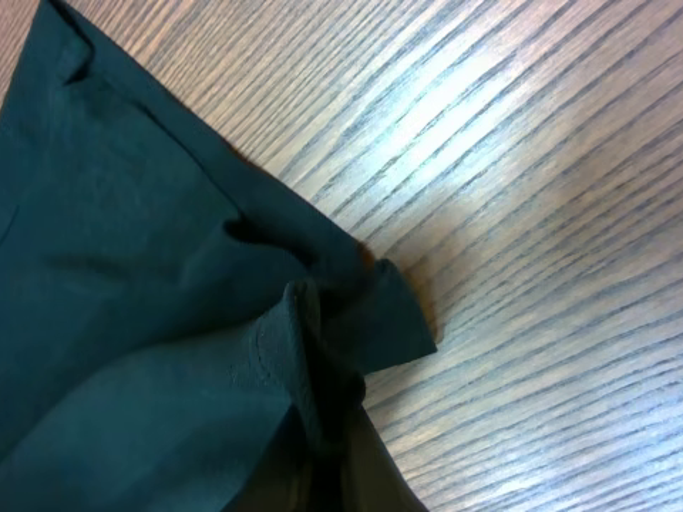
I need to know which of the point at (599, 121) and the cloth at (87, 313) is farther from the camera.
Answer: cloth at (87, 313)
